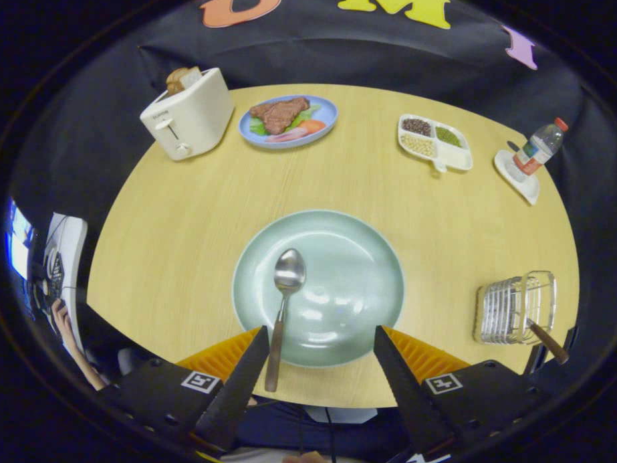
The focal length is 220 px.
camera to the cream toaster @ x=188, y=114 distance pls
263 millimetres
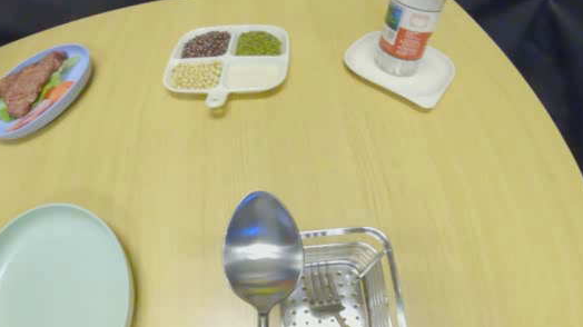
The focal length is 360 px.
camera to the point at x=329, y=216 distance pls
336 millimetres
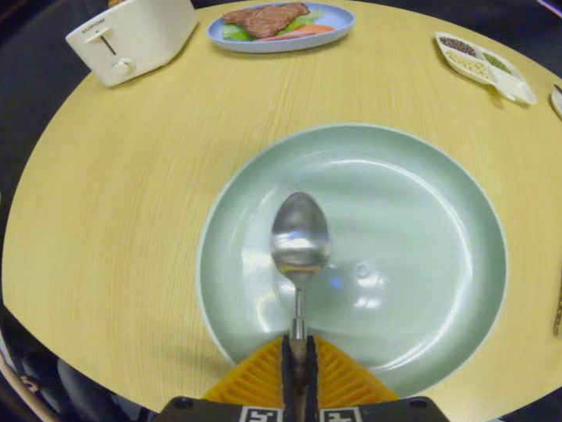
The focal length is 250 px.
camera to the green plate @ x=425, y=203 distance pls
164 millimetres
